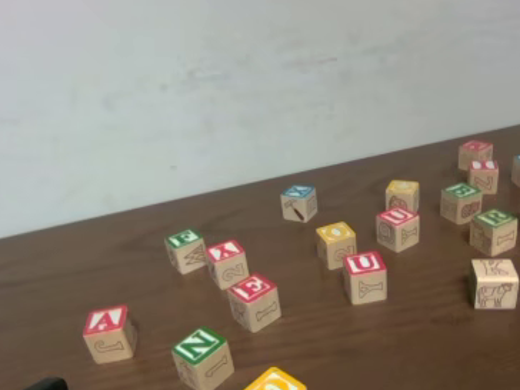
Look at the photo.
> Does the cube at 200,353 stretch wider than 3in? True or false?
False.
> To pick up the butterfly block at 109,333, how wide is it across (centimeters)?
Roughly 3.7cm.
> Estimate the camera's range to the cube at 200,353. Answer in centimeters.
I'd estimate 31.2cm.
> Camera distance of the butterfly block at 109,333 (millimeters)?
Estimated at 344mm.
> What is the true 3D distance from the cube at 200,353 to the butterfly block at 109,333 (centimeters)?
8.2cm
